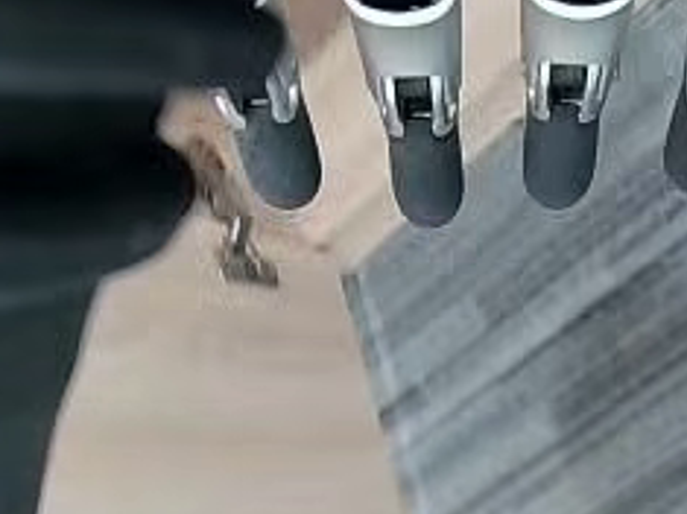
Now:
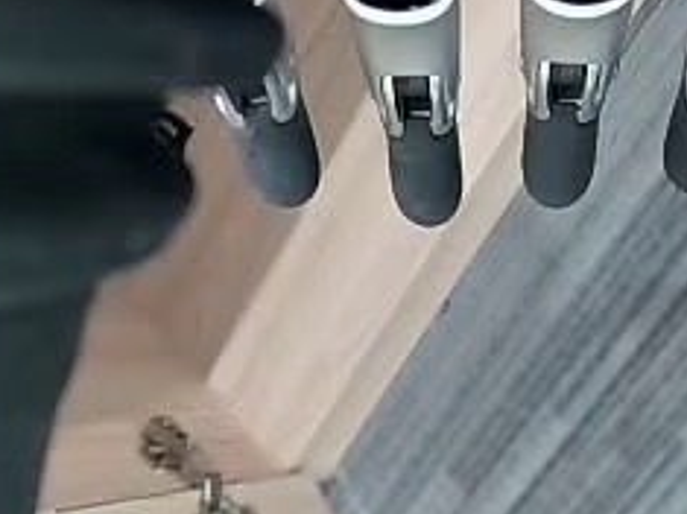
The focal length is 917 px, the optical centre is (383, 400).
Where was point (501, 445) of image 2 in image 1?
[541, 286]
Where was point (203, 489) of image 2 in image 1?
[231, 225]
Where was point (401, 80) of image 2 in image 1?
on the gripper
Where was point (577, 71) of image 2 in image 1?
on the gripper
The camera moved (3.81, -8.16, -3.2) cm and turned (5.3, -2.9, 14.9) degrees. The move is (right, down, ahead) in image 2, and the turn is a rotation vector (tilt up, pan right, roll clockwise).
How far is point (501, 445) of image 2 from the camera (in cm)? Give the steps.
In image 1: (541, 286)
Lens distortion: small
Without the rotation = (541, 286) rotated by (-5.3, 2.9, -14.9) degrees = (563, 327)
Parallax in y = 327 − 445 = -118 px
Pixels from centre = 327 − 400 = -73 px
Depth = (focal length × move down − pixels from centre × move ahead) ÷ parallax = (917 × (-8.16) − (-73) × (-3.2)) ÷ (-118) = (-7482.72 − 233.6) ÷ (-118) = -7716.32 ÷ (-118) = 65.4 cm
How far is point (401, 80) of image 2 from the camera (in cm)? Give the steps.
In image 1: it moves with the camera, so can't triangulate
Depth by eye ≈ 15.8 cm
